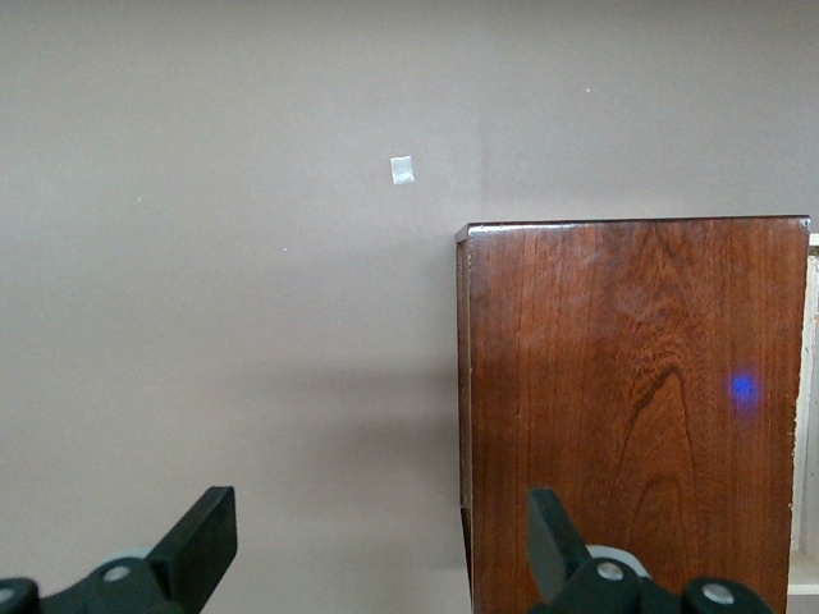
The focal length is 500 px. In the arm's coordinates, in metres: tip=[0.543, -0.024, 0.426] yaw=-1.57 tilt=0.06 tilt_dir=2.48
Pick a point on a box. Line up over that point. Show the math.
Box: at (627, 409)
Going straight down, the gripper lands at: (419, 314)
Gap right in the image ≈ 0.168 m
Gap up in the image ≈ -0.047 m
Image right, in the arm's axes = (cos(yaw), sin(yaw)) = (cos(-1.57), sin(-1.57)) = (0.001, -1.000)
Image up, in the arm's axes = (-sin(yaw), cos(yaw)) = (1.000, 0.001)
Move = gap right × image right + gap up × image up = 0.168 × (0.001, -1.000) + (-0.047) × (1.000, 0.001) = (-0.047, -0.168) m
Target = tip + move = (0.543, -0.024) + (-0.047, -0.168) = (0.496, -0.192) m
Length of the move = √((-0.047)² + (-0.168)²) = 0.174 m
Lined up to begin with (within 0.02 m)? 0.174 ≥ 0.02, so no
